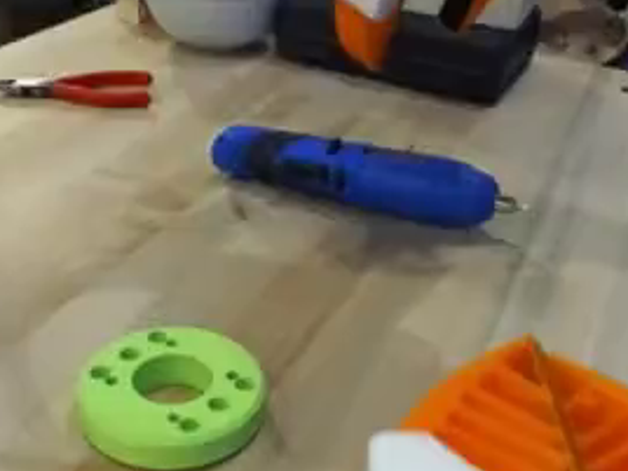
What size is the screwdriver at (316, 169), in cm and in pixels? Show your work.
Real size ~ 20.8 cm
Edge pixels: (209, 151), (498, 201)
Apparent size = sqrt((498 - 209)**2 + (201 - 151)**2) = 293 px
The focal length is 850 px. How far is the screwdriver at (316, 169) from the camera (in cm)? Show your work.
Distance = focal length * real size / apparent size = 850 * 20.8 / 293 = 60.3 cm
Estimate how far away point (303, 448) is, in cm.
40.6
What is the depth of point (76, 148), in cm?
65.4
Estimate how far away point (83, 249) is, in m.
0.536
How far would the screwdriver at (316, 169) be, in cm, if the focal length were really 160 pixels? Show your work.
Distance = focal length * real size / apparent size = 160 * 20.8 / 293 = 11.4 cm
